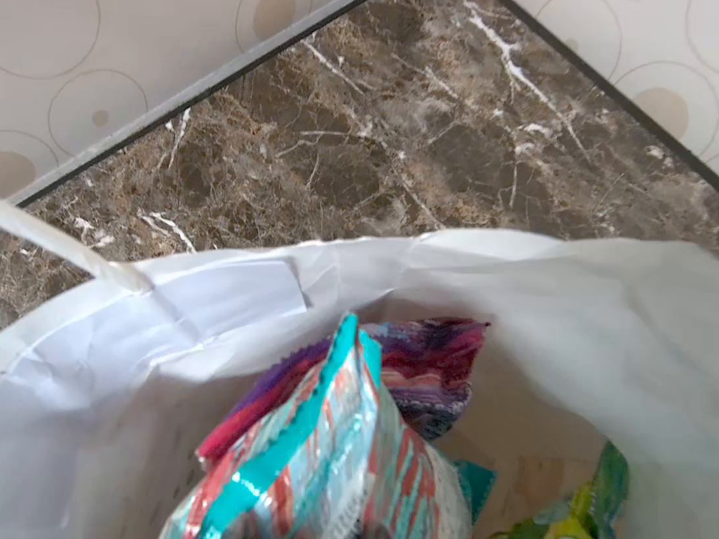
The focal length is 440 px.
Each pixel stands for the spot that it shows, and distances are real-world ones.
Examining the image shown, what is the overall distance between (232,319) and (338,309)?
0.04m

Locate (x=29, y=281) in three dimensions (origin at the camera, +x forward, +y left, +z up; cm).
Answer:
(35.6, 29.5, -1.0)

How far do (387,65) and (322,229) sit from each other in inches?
7.51

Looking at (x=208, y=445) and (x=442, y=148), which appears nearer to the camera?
(x=208, y=445)

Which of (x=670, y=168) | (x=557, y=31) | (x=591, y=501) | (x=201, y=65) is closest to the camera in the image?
(x=591, y=501)

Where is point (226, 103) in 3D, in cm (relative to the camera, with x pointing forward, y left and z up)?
(44.4, 13.8, 15.8)

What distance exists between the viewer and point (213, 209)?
0.40 meters

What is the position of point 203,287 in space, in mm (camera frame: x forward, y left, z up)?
(112, 42, -5)

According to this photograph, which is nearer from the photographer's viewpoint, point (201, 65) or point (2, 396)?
point (2, 396)

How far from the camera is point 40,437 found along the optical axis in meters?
0.11

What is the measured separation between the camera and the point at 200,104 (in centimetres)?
44.1

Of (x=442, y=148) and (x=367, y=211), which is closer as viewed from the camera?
(x=367, y=211)

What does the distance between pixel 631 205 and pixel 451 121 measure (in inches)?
6.87

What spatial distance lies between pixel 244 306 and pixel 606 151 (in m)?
0.43

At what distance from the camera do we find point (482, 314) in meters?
0.15

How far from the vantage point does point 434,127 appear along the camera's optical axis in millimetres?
448

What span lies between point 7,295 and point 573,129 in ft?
1.78

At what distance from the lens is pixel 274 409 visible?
0.346 ft

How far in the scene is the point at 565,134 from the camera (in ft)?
1.49

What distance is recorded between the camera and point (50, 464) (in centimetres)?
11.1

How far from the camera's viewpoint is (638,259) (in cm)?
10.4

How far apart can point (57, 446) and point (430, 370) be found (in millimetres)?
117

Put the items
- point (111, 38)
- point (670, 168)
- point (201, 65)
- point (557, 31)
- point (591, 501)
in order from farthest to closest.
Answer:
point (557, 31) > point (201, 65) > point (670, 168) > point (111, 38) > point (591, 501)
